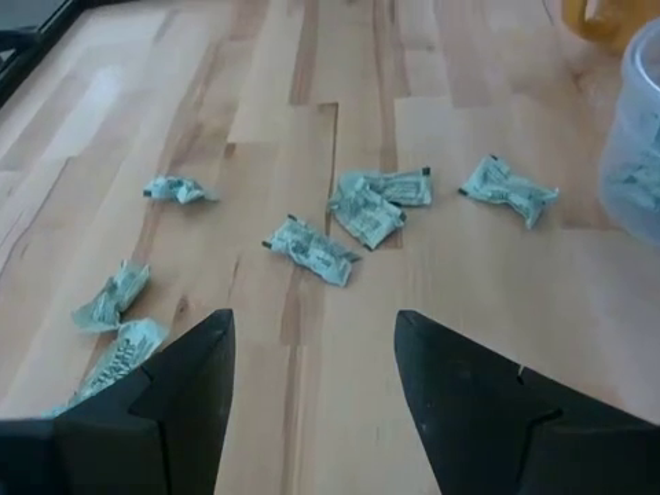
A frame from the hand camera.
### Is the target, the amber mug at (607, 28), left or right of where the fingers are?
Right

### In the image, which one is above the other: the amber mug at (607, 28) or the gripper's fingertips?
The amber mug at (607, 28)

